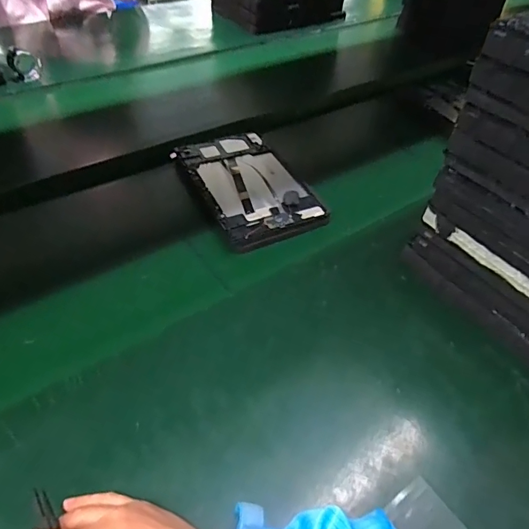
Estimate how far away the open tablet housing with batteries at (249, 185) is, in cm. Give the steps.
Edge pixels: (170, 153), (329, 219)
True span ≈ 26.3 cm
Apparent span = √((329 − 170)² + (219 − 153)²) = 172 px
Focal length ≈ 420 px
Distance from the camera = focal length × true span / apparent span = 420 × 26.3 / 172 = 64.2 cm
